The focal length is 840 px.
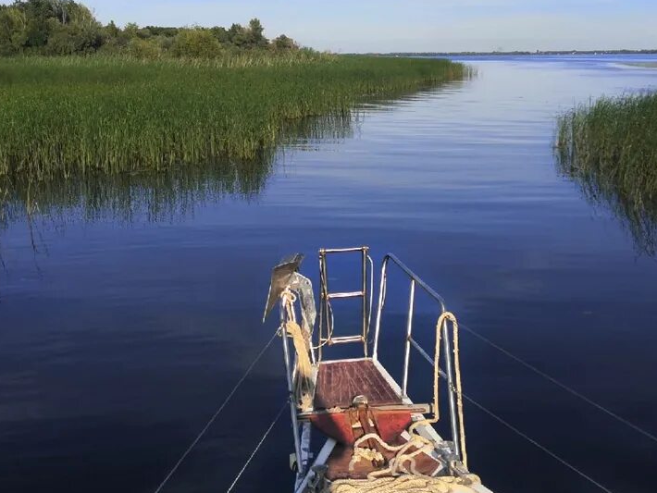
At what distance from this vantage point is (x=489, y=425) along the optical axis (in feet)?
23.5

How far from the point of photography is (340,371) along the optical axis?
7057 mm

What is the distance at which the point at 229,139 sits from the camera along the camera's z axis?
22332 mm

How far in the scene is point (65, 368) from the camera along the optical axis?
338 inches

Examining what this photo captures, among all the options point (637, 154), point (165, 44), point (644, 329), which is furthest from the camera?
point (165, 44)

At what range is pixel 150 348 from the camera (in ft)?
29.8

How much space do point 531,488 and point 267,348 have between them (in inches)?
142

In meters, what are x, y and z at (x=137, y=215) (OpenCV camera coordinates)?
(-3.43, -0.58, 15.52)

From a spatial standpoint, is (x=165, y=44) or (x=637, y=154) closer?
(x=637, y=154)

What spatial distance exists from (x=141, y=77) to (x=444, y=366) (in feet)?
92.8

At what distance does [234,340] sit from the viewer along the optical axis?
925 centimetres

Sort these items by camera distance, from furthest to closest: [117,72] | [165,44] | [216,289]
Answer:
[165,44]
[117,72]
[216,289]

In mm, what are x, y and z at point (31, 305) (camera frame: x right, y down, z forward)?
(-3579, 705, 10582)

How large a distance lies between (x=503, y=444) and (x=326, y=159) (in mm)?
16414

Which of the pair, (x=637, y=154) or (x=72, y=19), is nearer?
(x=637, y=154)

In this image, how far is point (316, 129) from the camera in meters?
30.2

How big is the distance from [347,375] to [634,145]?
46.5ft

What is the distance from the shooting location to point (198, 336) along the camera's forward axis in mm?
9408

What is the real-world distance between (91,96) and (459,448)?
67.9ft

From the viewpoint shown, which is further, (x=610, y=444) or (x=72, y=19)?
(x=72, y=19)

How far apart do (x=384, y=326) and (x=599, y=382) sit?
2572 millimetres

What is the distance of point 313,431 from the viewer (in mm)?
5838

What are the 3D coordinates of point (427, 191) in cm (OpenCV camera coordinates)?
(211, -117, 1787)
